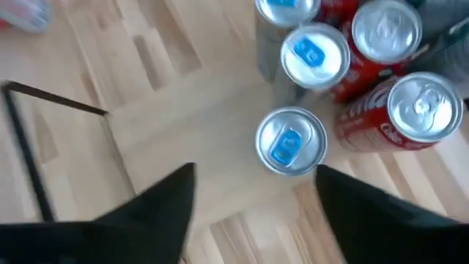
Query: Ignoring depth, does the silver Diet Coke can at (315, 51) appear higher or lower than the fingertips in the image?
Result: higher
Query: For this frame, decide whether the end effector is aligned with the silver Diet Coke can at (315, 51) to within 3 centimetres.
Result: nope
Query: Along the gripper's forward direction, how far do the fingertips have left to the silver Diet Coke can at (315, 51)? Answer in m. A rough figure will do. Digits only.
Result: 0.09
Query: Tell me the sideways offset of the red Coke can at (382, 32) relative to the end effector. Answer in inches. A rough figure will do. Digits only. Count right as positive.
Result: 4
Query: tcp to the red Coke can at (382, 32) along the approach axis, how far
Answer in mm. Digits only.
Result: 109
